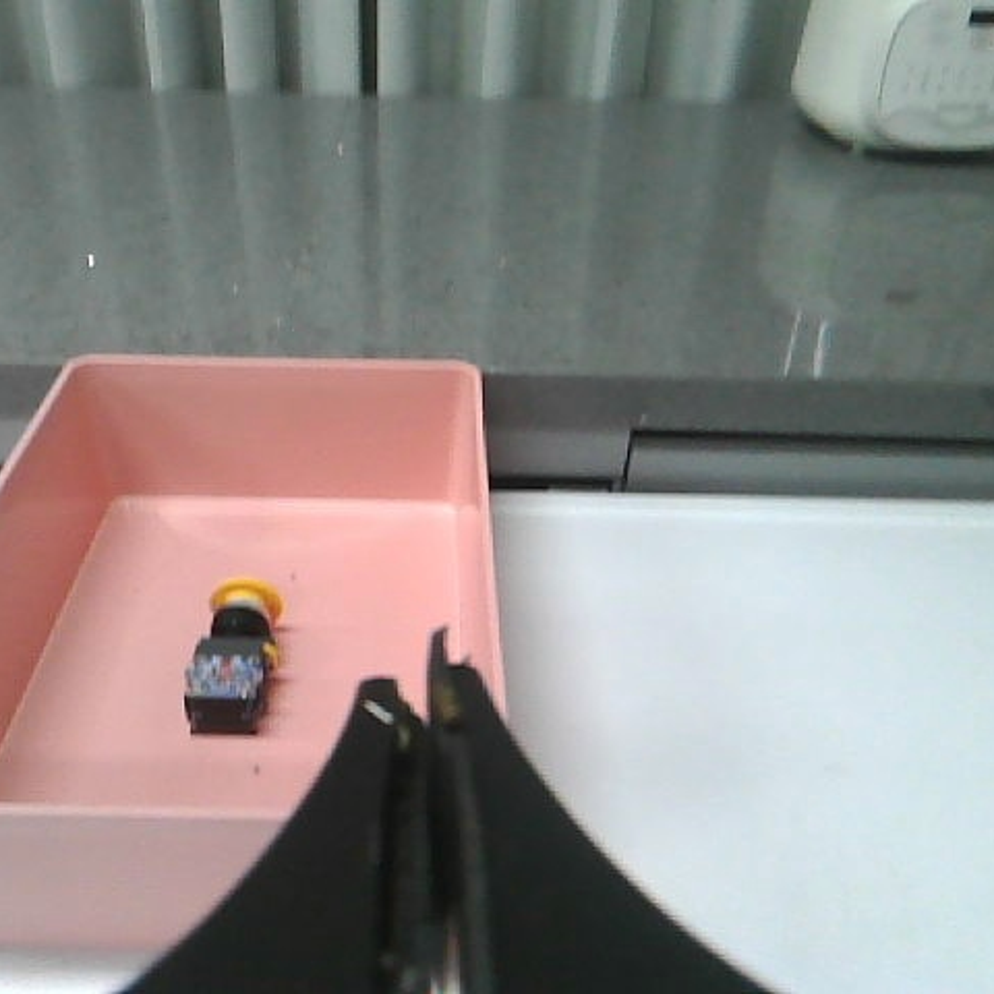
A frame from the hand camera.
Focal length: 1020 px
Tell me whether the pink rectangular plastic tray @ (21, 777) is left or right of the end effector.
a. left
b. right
a
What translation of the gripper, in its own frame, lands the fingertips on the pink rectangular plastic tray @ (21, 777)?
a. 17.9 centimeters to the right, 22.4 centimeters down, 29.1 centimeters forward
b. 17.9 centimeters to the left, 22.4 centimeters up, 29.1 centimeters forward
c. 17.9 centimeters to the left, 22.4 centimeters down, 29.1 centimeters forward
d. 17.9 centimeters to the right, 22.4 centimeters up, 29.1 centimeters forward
c
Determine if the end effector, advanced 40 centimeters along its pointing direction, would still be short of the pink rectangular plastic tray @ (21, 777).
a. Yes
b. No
b
